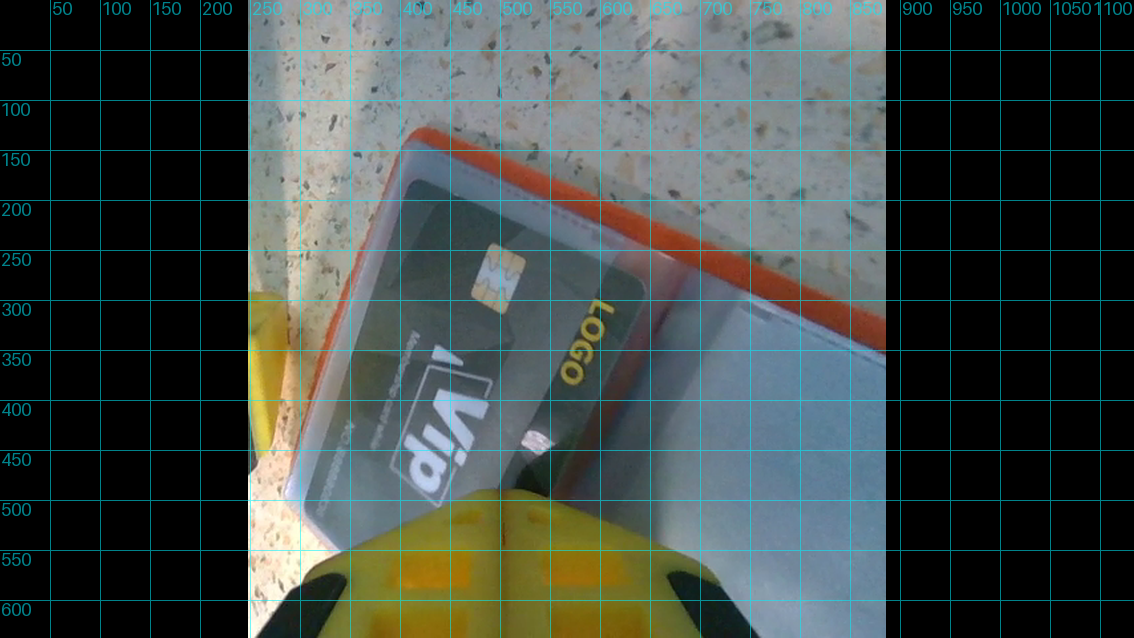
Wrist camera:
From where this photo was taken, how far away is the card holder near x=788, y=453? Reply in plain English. The depth is 7.9 cm.
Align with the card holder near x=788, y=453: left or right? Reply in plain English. Right!
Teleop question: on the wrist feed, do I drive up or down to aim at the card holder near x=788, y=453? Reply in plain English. Up, in the image.
